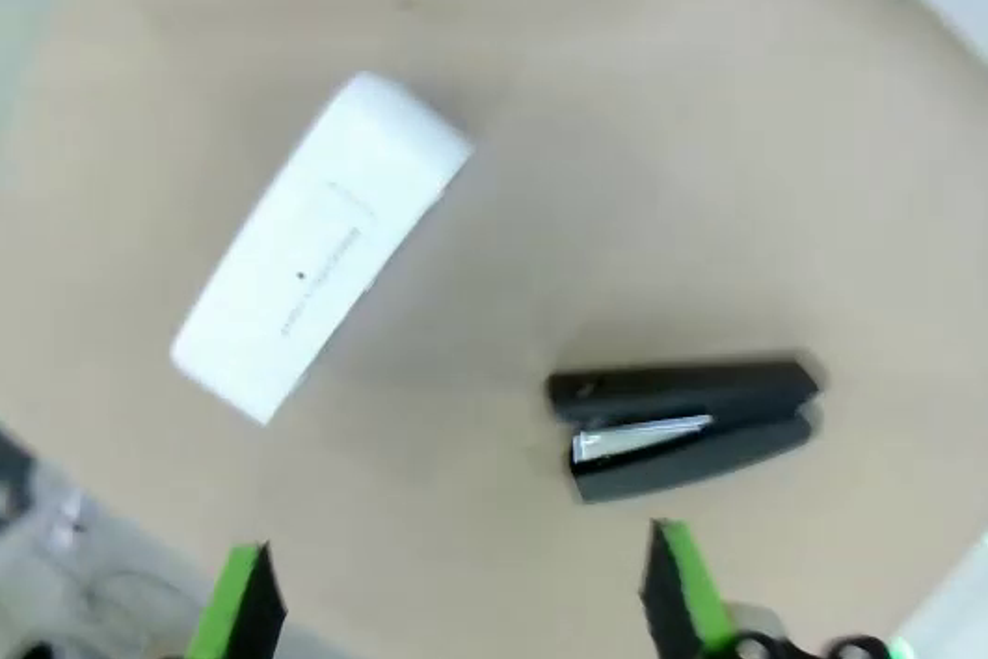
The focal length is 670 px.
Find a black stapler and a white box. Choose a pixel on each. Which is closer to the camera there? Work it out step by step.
Black stapler: at (683, 430), depth ≈ 27.6 cm
White box: at (319, 246), depth ≈ 22.5 cm
Compare the depths: 22.5 < 27.6
Closer: white box
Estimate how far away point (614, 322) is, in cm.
29.0
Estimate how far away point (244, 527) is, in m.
0.360
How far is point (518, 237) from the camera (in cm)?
28.5
